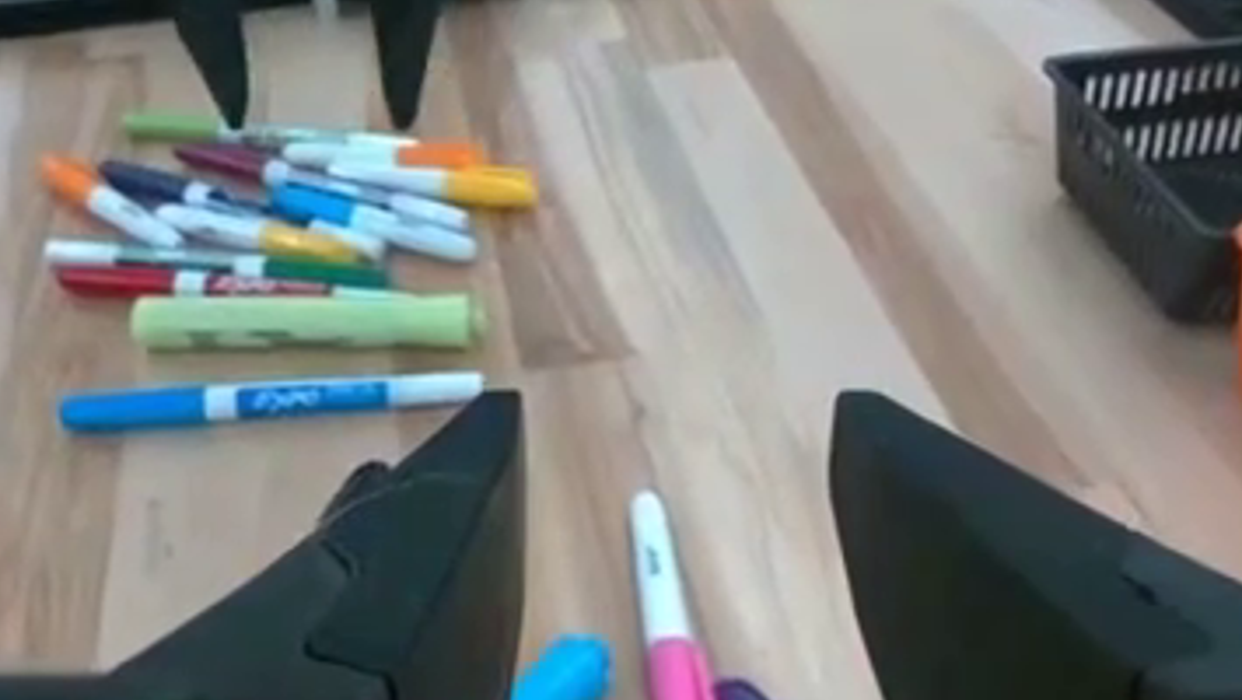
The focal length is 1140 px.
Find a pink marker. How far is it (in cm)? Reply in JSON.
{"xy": [680, 684], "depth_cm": 28.6}
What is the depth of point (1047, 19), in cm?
56.5
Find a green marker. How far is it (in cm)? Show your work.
Position in the image: (432, 320)
Opposite edges: (131, 322), (481, 322)
Span in pixels = 481 - 131 = 350 px
Actual span: about 12.1 cm
Depth = focal length * actual span / span in pixels = 1140 * 12.1 / 350 = 39.4 cm
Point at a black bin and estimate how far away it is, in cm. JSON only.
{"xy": [1222, 134], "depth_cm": 46.4}
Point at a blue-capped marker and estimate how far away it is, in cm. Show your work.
Position in the image: (267, 400)
Opposite edges: (60, 416), (482, 381)
Span in pixels = sqrt((482 - 60)^2 + (416 - 381)^2) = 423 px
Actual span: about 13.6 cm
Depth = focal length * actual span / span in pixels = 1140 * 13.6 / 423 = 36.7 cm
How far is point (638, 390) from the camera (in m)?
0.38
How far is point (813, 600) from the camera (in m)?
0.32
